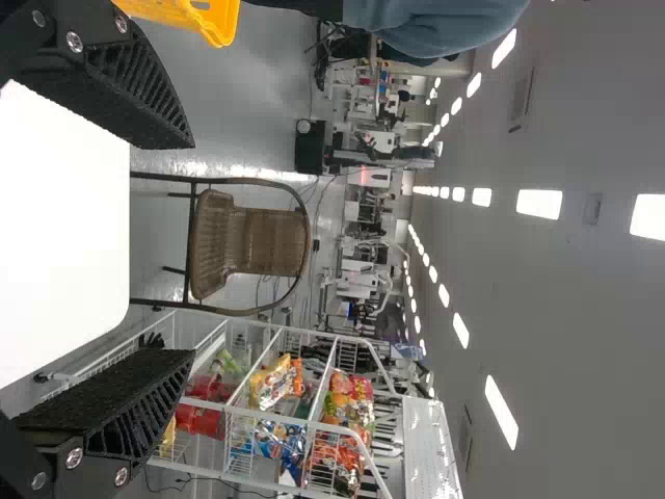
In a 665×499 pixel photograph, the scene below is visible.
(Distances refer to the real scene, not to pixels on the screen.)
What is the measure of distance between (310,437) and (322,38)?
187.91 inches

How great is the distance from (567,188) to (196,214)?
356.6 cm

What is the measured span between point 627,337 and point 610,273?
0.495 m

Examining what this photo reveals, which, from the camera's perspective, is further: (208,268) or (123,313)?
(208,268)

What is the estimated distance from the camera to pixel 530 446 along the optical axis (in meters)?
3.997

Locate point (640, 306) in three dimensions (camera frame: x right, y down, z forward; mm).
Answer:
(1953, 382, 2610)

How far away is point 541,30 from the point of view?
4.869 m

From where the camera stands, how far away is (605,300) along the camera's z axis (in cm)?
301.6

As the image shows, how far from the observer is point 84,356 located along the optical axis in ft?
5.135

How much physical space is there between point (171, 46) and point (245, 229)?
952 millimetres

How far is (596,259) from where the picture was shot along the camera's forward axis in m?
3.191

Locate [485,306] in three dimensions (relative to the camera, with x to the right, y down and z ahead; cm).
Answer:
(217.8, 87.0, 599.5)

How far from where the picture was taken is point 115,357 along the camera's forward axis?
1628 millimetres

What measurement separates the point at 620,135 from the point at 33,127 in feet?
11.969

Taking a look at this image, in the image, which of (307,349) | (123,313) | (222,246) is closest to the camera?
(123,313)

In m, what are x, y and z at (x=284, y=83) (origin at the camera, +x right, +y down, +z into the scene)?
(-0.502, -1.552, 3.872)

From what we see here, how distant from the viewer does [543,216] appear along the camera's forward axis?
4187mm

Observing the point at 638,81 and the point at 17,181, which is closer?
the point at 17,181

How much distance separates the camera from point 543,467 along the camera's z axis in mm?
3654

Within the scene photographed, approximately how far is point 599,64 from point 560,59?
0.895m

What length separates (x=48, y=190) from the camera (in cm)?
47.8

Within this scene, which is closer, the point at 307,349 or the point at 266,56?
the point at 266,56

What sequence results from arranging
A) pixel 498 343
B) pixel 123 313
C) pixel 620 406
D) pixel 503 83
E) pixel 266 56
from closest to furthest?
pixel 123 313 → pixel 620 406 → pixel 266 56 → pixel 498 343 → pixel 503 83
